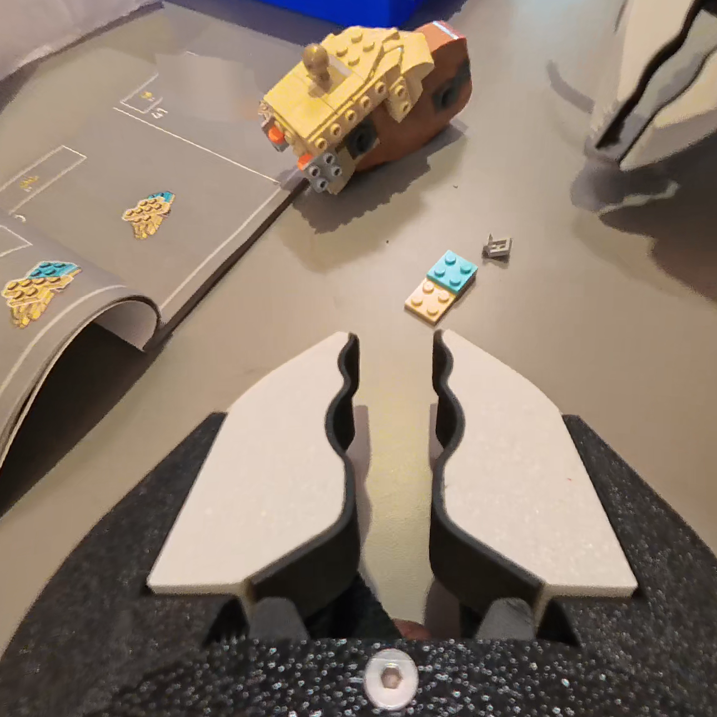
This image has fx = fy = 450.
The distance from the camera to the flat grey tabletop @ (665, 397) comes out to 6.4 inches.
From where the picture was taken, the open grey instruction booklet @ (95, 198) is about 9.1 inches away.
Ranking the spot at pixel (325, 180) and the spot at pixel (78, 509) by depth, the farther comes out as the spot at pixel (325, 180).
In this image, the depth of the spot at pixel (574, 355) is roughly 6.9 inches.
In this image, the depth of the spot at pixel (372, 318) is roughly 7.6 inches.
Relative to the camera, the spot at pixel (643, 345) sits at a depth of 6.9 inches.
From the look of it, the spot at pixel (697, 320) is 7.0 inches from the camera.
